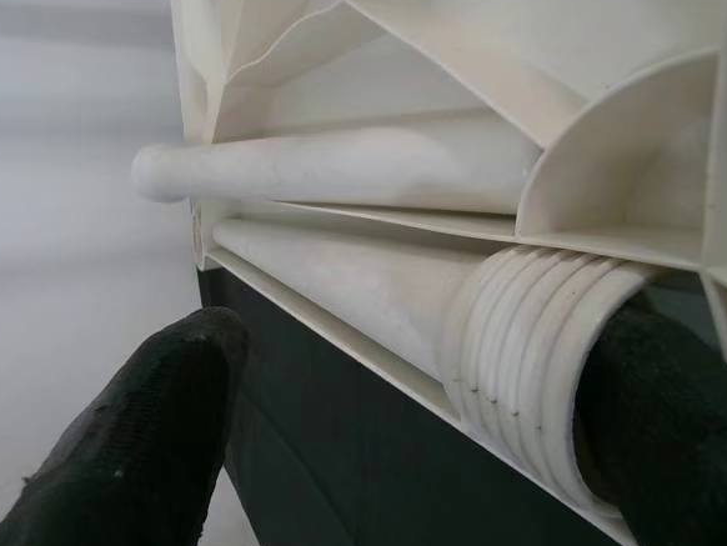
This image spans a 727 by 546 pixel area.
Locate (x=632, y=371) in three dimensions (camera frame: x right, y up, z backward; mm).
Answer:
(37, -13, -69)

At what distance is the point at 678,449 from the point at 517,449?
23 millimetres

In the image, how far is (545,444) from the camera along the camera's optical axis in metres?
0.08

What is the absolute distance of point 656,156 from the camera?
0.08 meters

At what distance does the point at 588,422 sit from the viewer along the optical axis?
0.242 feet

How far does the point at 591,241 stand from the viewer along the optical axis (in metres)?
0.08

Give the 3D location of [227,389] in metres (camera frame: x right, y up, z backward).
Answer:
(-0.024, -0.020, -0.089)

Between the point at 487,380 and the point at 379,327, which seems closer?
the point at 487,380

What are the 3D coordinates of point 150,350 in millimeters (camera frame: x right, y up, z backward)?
(-32, -11, -76)

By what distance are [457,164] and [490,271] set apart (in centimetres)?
3.1

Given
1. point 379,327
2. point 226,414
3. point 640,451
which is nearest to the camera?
point 640,451

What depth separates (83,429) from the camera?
2.55 inches

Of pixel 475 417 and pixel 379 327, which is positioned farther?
pixel 379 327

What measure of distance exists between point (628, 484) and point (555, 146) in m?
0.05

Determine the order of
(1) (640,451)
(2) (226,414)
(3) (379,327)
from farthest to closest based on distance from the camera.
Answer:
1. (3) (379,327)
2. (2) (226,414)
3. (1) (640,451)

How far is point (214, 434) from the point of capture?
8.3 centimetres

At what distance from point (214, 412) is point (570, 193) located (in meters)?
0.07

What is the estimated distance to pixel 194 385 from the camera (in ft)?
0.25

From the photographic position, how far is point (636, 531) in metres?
0.07

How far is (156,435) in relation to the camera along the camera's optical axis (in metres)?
0.07

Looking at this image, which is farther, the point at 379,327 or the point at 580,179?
the point at 379,327

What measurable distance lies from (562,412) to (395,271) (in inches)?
2.52
